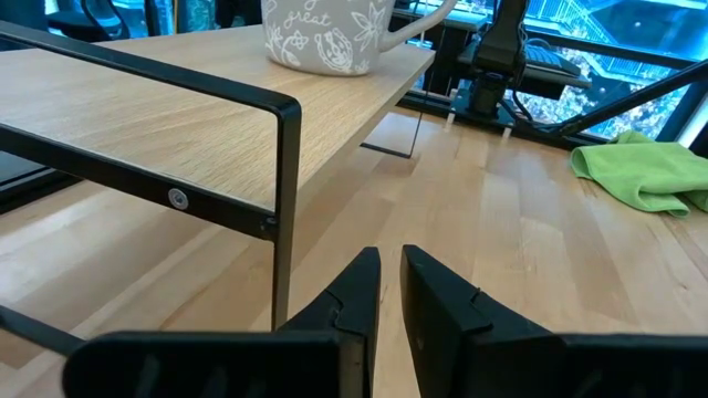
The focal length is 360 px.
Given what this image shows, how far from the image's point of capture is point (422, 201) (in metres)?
0.441

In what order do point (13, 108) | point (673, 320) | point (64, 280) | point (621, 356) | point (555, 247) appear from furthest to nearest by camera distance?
point (555, 247)
point (673, 320)
point (64, 280)
point (13, 108)
point (621, 356)

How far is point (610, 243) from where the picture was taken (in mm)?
421

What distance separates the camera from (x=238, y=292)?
0.279 metres

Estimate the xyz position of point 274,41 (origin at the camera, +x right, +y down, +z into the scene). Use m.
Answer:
(-0.059, -0.115, 0.254)

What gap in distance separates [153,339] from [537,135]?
76.5cm

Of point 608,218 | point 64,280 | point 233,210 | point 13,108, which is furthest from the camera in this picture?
point 608,218

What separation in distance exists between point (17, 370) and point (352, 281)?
244mm

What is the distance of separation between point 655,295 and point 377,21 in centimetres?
37.0

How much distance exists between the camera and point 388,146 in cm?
56.9

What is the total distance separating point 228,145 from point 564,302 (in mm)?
321

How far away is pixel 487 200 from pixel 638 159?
1.030ft

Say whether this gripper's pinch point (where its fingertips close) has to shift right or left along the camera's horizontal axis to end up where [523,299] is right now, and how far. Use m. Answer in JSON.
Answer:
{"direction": "right", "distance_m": 0.140}

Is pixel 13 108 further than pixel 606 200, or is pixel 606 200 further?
pixel 606 200

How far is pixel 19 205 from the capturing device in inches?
12.61

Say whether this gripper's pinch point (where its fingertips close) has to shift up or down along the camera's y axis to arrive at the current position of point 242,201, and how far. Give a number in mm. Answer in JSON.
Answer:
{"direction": "up", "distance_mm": 19}

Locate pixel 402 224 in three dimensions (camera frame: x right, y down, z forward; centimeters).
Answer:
(4.9, 2.4, 39.3)

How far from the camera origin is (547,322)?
301 millimetres

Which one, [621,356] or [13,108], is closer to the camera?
[621,356]

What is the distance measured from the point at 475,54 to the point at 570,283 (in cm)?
45.1

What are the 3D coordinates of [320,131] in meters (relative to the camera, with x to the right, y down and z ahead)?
(-0.018, -0.036, 0.178)

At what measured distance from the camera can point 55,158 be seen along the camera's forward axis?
0.422ft

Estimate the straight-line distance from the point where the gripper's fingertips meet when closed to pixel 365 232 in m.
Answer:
0.262

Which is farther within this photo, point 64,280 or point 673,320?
point 673,320

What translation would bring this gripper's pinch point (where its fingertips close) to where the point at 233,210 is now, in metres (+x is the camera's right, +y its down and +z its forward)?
(-0.050, -0.017, 0.006)

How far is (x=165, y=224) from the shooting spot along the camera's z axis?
13.03 inches

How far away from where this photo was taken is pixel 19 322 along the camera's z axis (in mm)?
228
